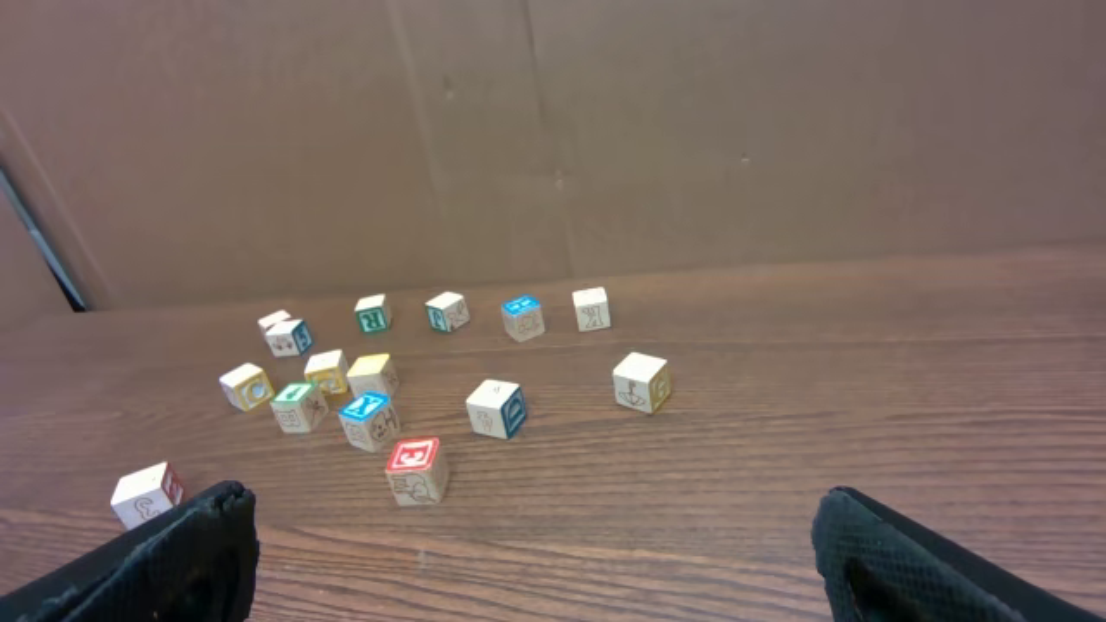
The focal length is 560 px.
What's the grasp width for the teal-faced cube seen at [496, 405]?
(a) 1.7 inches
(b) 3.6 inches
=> (a) 1.7 inches
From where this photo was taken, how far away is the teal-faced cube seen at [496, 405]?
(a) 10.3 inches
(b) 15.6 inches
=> (b) 15.6 inches
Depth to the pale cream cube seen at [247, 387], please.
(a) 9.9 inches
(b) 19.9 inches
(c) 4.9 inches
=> (b) 19.9 inches
